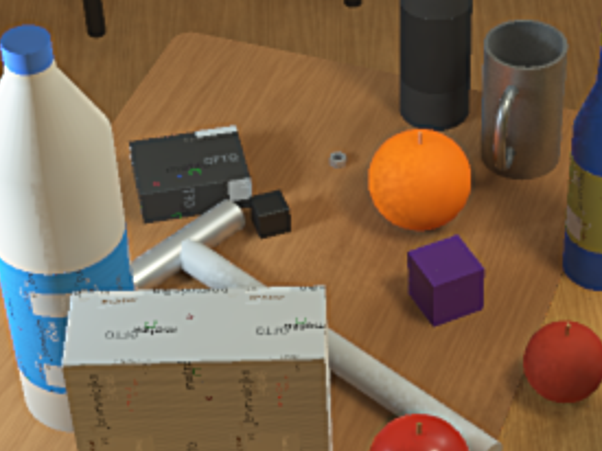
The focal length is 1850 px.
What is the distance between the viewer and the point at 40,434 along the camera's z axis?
1332mm

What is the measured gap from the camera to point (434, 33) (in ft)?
4.922

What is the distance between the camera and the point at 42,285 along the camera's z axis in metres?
1.236

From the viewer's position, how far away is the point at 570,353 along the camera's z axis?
4.259 feet

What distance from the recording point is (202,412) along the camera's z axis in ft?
3.656

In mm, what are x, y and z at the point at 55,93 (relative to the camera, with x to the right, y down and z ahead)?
(-151, -82, 1169)

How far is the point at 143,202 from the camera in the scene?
58.21 inches

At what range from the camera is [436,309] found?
1383mm

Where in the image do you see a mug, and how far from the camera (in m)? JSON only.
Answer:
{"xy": [522, 99], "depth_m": 1.462}

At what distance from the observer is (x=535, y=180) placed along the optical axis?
1.516m
